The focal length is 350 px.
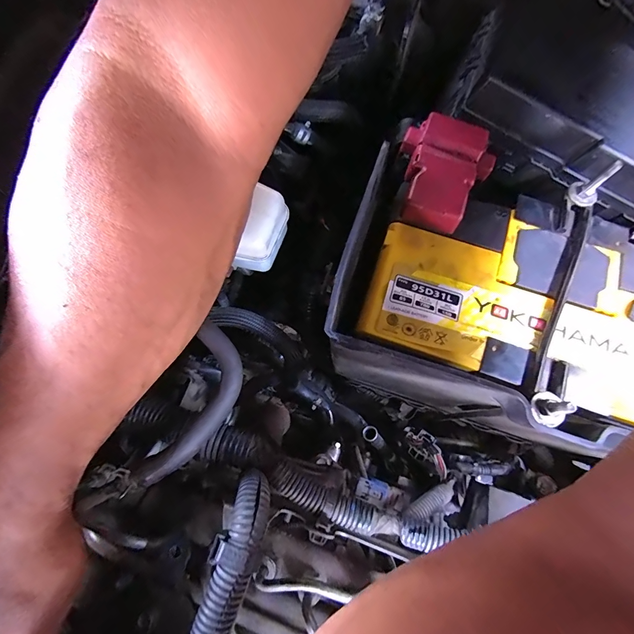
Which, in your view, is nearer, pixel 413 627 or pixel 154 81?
pixel 413 627

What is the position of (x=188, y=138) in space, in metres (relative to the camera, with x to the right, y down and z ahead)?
(-0.061, -0.084, 0.163)

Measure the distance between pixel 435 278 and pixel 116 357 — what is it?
0.789ft

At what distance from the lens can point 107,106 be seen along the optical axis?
0.471 feet

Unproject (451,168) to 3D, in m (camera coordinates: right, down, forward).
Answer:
(0.111, -0.123, 0.287)

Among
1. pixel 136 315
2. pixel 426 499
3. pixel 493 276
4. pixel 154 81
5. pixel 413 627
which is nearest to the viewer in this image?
pixel 413 627

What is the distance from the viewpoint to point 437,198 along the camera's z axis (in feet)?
0.908

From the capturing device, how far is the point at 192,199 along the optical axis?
17.2 centimetres

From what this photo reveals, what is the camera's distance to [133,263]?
16.2 cm

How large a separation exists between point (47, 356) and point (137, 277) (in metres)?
0.058

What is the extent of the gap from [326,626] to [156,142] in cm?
22.4

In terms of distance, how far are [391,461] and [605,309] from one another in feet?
0.888

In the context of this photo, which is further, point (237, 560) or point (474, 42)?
point (474, 42)

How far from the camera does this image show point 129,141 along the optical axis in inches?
5.83

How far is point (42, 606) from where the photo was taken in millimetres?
183

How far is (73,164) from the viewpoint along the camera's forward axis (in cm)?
14.5

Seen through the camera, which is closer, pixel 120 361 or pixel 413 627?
pixel 413 627

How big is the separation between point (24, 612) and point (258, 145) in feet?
0.879

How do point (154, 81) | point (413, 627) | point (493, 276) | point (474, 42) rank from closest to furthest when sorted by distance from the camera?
point (413, 627) < point (154, 81) < point (493, 276) < point (474, 42)

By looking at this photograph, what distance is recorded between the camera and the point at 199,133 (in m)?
0.165

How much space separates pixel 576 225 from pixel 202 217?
320mm

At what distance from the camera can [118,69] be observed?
0.142 metres

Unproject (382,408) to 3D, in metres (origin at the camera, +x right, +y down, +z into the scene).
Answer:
(0.096, 0.134, 0.506)
